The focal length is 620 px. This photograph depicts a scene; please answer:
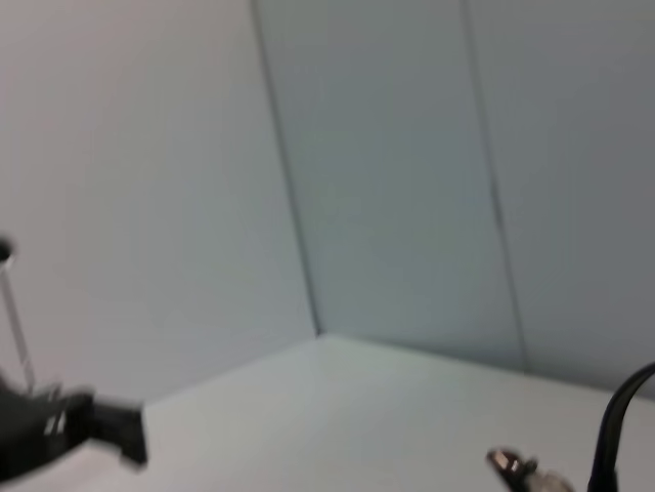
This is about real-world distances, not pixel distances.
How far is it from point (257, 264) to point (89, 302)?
0.243m

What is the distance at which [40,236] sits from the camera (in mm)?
783

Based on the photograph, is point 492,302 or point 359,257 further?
point 359,257

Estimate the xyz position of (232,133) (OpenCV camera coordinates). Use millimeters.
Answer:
(-150, -168, 916)

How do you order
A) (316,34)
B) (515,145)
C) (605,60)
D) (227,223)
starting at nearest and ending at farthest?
(605,60) → (515,145) → (316,34) → (227,223)

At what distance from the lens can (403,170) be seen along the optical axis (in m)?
0.759

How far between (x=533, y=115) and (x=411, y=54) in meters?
0.174

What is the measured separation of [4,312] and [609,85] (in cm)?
71.1

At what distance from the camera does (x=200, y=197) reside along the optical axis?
89.1cm

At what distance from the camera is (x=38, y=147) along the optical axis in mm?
779

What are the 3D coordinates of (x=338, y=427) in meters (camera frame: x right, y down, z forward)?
(0.004, 0.181, 0.625)

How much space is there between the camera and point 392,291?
0.834 metres

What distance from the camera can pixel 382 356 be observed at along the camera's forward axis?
826mm

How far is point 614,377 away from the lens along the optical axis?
0.595m

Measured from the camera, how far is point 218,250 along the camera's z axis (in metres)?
0.907

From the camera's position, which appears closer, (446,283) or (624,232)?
(624,232)

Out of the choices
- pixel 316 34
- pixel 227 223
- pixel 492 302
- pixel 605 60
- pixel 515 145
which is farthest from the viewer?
pixel 227 223

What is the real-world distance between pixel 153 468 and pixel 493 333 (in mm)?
393

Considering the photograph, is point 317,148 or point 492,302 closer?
point 492,302

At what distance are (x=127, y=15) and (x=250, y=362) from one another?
0.512m

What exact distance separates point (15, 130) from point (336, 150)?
0.402 metres

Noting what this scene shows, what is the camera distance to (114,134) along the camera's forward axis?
0.826m

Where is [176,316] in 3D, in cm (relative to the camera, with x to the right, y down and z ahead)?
(-22.2, 9.7, 87.5)
